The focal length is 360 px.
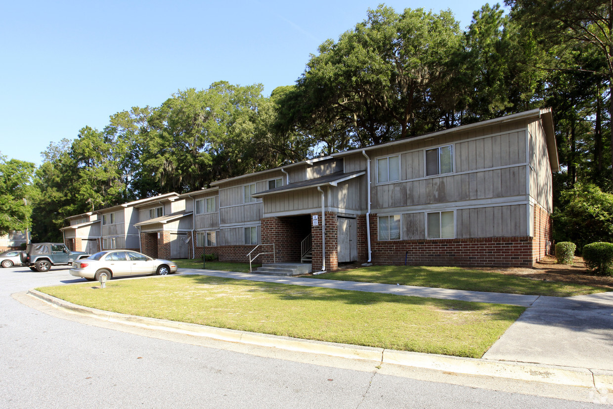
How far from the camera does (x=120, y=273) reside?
16.6 meters

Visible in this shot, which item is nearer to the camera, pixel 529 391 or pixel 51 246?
pixel 529 391

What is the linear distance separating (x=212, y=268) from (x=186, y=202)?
13.7m

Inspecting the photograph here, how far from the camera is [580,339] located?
19.5ft

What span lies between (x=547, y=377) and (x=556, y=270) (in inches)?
430

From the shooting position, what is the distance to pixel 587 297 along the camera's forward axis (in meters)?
9.54

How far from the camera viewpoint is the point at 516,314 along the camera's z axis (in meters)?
7.62

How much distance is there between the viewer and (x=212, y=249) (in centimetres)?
2803

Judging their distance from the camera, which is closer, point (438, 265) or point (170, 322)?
point (170, 322)

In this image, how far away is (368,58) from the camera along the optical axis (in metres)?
26.1

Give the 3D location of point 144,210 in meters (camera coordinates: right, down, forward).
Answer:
(-17.64, 0.65, 39.66)

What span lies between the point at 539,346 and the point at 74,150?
65.3 metres

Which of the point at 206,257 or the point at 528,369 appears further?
the point at 206,257

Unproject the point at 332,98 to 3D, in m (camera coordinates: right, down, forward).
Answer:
(2.01, -8.24, 28.22)

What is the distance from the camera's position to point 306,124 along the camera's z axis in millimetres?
32531

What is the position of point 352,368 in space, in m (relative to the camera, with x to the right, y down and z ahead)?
(0.66, 2.33, 5.16)

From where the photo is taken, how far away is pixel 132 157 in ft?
193

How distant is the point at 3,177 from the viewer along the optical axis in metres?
43.4

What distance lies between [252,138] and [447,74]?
19.7 m

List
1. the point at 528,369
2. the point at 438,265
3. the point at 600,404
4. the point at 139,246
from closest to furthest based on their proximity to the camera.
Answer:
the point at 600,404 → the point at 528,369 → the point at 438,265 → the point at 139,246

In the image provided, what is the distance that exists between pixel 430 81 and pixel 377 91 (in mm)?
4052

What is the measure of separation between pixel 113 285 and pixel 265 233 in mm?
7773

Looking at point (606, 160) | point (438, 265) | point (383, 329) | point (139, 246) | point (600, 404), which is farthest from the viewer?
point (139, 246)
